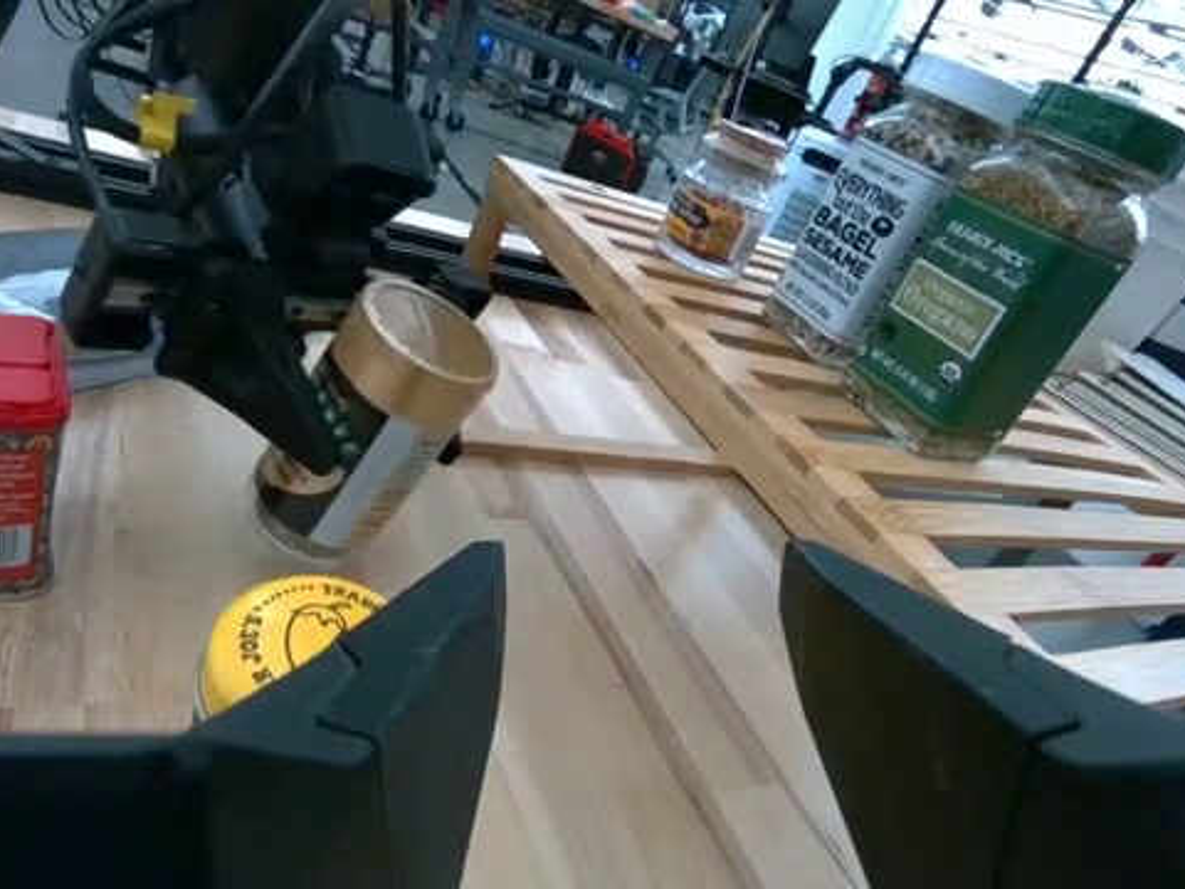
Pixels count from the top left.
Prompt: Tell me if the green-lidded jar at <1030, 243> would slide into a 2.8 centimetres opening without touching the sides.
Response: no

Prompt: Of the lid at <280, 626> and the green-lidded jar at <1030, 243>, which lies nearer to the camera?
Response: the lid

